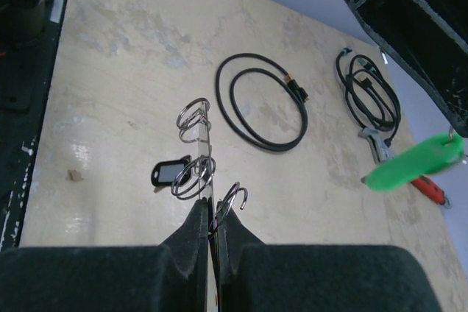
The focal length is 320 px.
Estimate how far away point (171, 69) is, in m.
0.442
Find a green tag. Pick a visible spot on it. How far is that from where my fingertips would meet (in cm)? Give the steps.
Where the fingertips would meet: pixel (213, 196), depth ≈ 14.8 cm
Green tag: pixel (435, 154), depth ≈ 15.1 cm
Forward = object depth - fingertip depth = 15.1 - 14.8 = 0.3 cm
Right of the fingertips ≈ 10.6 cm
Down from the fingertips ≈ -1.9 cm
Straight-line distance = √(forward² + right² + down²) = √(0.3² + 10.6² + (-1.9)²) = 10.8 cm
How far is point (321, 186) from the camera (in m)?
0.486
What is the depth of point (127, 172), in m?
0.348
